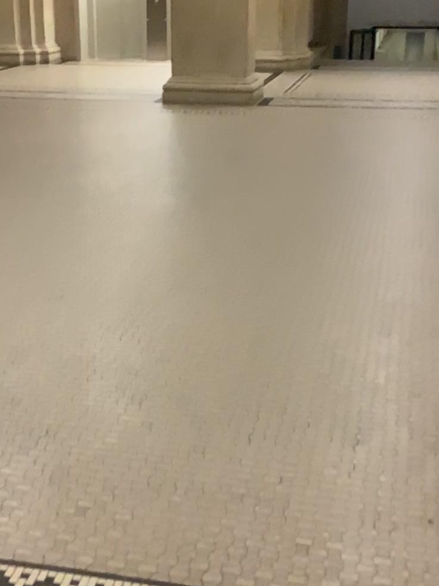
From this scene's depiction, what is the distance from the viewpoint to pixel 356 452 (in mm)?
2876

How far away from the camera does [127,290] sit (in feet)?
13.8

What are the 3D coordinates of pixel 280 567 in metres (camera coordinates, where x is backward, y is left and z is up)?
(-2.33, -0.15, -0.67)

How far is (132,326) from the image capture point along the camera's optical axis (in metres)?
3.81

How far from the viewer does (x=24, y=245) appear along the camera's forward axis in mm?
4819

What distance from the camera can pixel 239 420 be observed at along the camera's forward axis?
10.0 ft

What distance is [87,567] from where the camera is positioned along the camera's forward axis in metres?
2.31

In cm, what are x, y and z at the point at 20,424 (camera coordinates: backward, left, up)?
(-300, 63, -42)

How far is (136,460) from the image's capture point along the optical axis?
280 centimetres

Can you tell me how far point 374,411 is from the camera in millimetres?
3132

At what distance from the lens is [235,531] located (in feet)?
8.07
